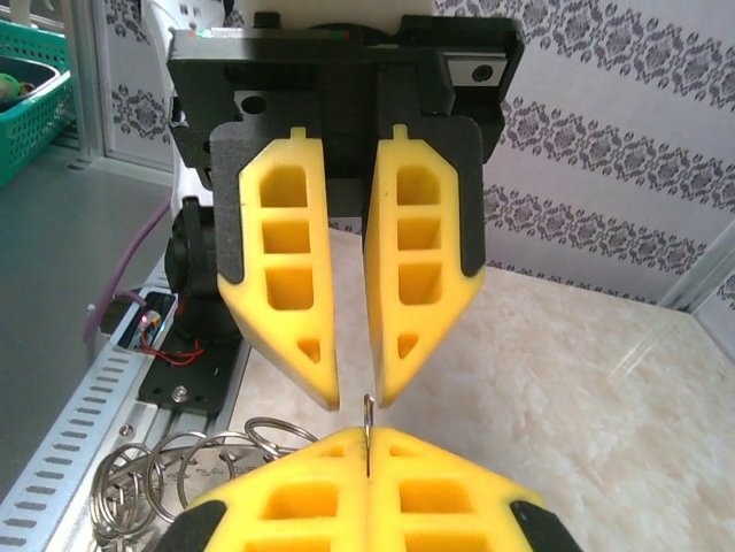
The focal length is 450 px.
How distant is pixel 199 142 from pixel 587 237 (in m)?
0.758

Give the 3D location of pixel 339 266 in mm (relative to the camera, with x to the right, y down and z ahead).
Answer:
(-38, -20, 605)

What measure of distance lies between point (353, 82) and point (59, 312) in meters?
0.434

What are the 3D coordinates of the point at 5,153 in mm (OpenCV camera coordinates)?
(-416, -146, 512)

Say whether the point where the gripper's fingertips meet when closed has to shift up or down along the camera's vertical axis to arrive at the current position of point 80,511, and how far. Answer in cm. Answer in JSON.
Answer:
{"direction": "down", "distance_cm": 12.4}

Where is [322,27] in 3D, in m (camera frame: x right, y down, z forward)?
(-0.013, -0.070, 0.125)

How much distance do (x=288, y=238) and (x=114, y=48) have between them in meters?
0.638

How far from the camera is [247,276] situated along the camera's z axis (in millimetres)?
102

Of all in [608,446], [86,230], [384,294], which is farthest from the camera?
[86,230]

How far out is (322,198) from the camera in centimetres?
10.6

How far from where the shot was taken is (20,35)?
686 millimetres

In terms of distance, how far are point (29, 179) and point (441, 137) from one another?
0.642m

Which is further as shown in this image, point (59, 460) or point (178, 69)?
point (59, 460)

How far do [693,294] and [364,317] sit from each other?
649 mm

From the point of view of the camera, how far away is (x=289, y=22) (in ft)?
0.407

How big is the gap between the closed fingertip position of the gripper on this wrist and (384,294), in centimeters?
3.4

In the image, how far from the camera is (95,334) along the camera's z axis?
1.380 feet

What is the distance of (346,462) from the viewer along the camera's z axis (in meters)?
0.075

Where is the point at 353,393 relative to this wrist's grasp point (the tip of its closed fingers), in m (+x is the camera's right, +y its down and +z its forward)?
(-0.015, 0.077, 0.355)

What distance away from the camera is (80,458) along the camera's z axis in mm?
335

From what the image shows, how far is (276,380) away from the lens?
43.7 centimetres

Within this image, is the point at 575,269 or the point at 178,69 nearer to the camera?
the point at 178,69

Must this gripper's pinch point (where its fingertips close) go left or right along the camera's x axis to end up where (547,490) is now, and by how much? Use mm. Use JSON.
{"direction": "right", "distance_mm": 169}

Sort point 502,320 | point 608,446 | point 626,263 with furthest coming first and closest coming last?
1. point 626,263
2. point 502,320
3. point 608,446

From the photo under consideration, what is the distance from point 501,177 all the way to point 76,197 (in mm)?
590

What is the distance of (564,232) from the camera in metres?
0.755

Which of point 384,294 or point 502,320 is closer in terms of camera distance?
point 384,294
